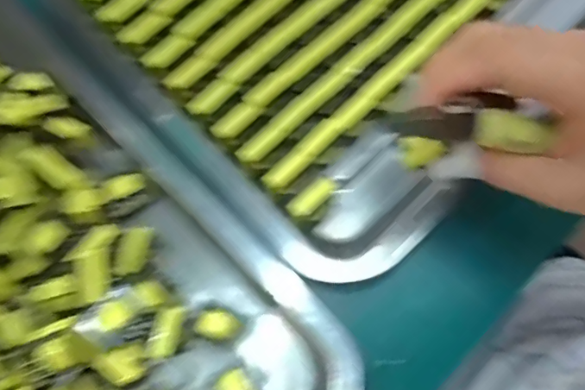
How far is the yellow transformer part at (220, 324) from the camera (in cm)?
25.6
